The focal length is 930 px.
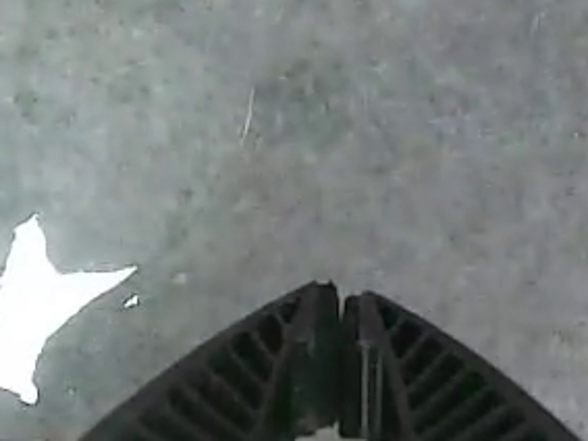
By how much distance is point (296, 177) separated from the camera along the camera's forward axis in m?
0.232

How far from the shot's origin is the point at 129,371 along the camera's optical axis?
246mm

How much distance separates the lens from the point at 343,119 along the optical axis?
0.228 metres

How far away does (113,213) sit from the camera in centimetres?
23.5

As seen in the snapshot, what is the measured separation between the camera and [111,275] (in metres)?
0.239

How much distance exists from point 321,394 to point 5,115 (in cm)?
13.5

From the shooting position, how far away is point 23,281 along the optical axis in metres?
0.240

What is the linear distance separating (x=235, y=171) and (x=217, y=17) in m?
0.037

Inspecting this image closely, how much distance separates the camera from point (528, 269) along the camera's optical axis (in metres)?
0.239

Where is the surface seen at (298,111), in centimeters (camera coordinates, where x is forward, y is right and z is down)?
(22.8, 0.1, -2.7)

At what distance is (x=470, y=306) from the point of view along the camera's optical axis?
24.1 centimetres

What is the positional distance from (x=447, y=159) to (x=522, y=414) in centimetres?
13.4

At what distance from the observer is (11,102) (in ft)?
0.748

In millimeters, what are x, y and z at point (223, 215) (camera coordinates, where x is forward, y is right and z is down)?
(235, -17, -1)

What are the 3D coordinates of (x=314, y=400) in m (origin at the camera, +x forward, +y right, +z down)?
(0.123, 0.003, 0.023)

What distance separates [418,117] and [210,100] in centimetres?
5.0

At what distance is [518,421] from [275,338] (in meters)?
0.037

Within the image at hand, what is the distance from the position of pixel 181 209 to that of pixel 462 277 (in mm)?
73
